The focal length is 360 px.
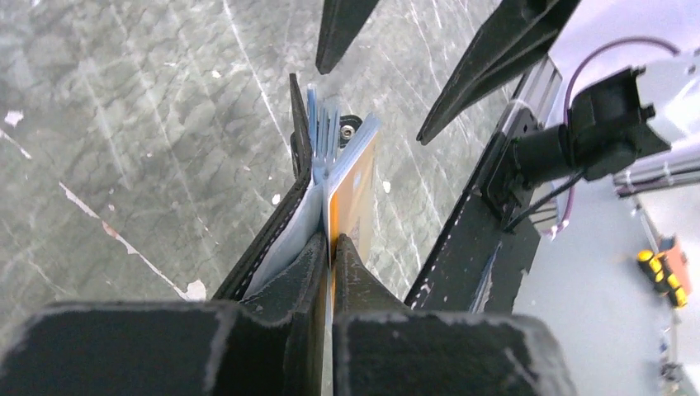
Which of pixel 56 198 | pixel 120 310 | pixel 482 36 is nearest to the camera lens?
pixel 120 310

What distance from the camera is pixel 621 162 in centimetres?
34.8

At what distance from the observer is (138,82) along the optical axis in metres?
0.212

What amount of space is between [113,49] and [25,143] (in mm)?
73

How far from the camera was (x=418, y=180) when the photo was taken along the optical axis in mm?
340

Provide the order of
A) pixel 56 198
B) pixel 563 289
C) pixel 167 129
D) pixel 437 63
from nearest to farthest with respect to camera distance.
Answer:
pixel 56 198, pixel 167 129, pixel 437 63, pixel 563 289

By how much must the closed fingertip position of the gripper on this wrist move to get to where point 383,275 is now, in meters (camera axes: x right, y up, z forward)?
(0.034, -0.043, 0.139)

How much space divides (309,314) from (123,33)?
229mm

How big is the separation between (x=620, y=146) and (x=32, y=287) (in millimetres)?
451

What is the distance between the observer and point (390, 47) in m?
0.365

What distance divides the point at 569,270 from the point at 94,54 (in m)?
0.551

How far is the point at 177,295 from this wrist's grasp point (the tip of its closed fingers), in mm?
109

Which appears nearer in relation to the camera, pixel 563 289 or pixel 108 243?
pixel 108 243

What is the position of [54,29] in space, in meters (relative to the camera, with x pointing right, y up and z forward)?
(-0.162, 0.094, 0.194)

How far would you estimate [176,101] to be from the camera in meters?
0.223

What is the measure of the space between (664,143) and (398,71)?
258 millimetres

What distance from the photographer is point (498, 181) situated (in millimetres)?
406

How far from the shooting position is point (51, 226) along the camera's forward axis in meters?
0.173

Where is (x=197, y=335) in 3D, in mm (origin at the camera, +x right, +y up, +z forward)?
(-14, -12, 32)

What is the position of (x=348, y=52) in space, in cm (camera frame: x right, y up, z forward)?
(0.0, 13.6, 32.6)

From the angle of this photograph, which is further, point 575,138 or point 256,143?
point 575,138

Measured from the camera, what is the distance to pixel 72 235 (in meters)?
0.177

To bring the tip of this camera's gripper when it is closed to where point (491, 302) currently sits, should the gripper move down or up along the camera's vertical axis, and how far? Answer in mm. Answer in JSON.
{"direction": "down", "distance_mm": 84}

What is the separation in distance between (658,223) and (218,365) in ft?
3.302

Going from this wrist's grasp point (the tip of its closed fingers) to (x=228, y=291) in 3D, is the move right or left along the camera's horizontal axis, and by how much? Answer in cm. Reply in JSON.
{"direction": "left", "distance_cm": 2.8}

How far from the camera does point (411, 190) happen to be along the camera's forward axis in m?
0.331

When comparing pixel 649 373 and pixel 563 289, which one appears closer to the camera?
pixel 563 289
